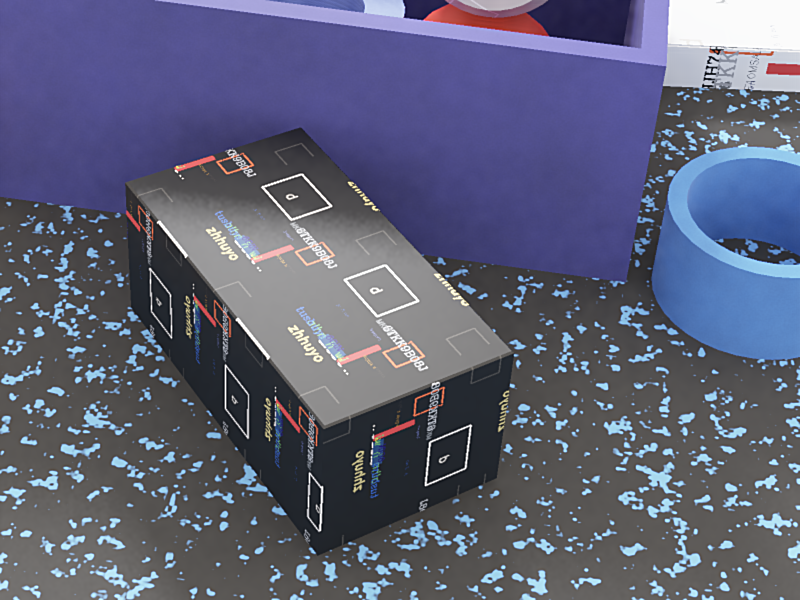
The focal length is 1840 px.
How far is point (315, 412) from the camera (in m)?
0.672
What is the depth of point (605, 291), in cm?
84.3
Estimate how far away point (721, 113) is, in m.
0.955
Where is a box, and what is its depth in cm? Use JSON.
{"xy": [316, 336], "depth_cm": 70.3}
